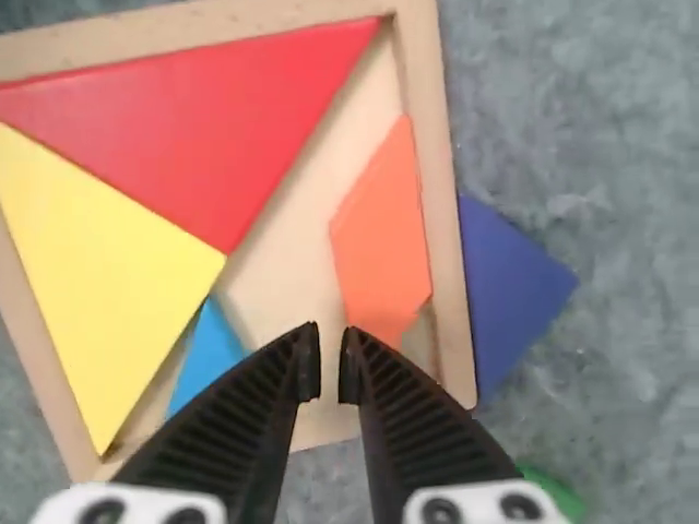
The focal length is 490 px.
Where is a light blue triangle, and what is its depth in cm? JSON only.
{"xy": [209, 354], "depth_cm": 14.3}
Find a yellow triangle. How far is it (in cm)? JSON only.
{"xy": [99, 296], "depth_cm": 13.6}
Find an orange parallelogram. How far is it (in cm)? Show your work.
Pixel: (382, 234)
Edges: (331, 240), (423, 229)
Size in the image = sqrt((423 - 331)^2 + (240 - 229)^2) = 93 px
Real size ≈ 2.7 cm
Depth = focal length * real size / size in the image = 490 * 2.7 / 93 = 14.2 cm
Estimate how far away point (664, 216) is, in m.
0.157
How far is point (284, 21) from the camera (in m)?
0.124
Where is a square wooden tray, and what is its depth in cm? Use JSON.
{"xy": [431, 164], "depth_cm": 13.8}
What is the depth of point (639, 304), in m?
0.165
